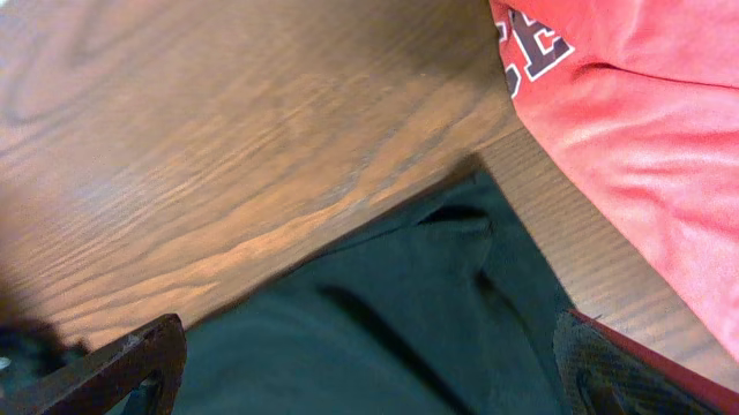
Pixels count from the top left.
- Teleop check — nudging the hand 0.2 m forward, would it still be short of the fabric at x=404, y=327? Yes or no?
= No.
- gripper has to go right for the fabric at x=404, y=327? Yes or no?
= Yes.
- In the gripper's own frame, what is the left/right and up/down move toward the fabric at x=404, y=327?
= 0.025 m to the right, then 0.110 m down.
